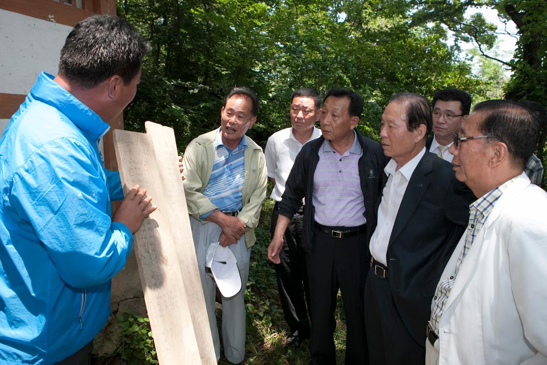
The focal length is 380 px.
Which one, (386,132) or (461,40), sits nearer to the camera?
(386,132)

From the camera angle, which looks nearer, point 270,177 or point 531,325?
point 531,325

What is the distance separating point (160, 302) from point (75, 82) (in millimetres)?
986

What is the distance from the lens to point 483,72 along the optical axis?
44031 millimetres

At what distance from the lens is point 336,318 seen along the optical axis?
4.34 meters

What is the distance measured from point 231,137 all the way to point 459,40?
45.9ft

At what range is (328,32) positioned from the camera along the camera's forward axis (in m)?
7.40

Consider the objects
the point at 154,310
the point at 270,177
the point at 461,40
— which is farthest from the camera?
the point at 461,40

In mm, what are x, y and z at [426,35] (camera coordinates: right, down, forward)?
(5611, -5384, 14125)

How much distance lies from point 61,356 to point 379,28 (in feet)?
36.2

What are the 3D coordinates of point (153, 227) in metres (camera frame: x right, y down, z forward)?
(-0.58, 0.22, 1.85)

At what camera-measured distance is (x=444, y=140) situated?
3.74m

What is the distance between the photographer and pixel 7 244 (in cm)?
138

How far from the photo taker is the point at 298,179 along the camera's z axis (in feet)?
10.7

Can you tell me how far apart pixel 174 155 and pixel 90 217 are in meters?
0.89

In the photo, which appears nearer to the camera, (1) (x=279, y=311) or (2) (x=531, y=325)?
(2) (x=531, y=325)

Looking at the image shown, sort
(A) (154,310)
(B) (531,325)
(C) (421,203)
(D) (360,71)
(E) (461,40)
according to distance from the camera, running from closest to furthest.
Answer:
(B) (531,325) → (A) (154,310) → (C) (421,203) → (D) (360,71) → (E) (461,40)

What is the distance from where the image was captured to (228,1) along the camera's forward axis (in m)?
6.59

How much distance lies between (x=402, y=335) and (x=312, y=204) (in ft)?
3.86

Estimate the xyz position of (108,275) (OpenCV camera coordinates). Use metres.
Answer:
(-0.62, 0.35, 1.44)

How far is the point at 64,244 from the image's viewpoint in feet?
4.29

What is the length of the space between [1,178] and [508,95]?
29.5 ft

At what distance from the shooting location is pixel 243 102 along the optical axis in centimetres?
320
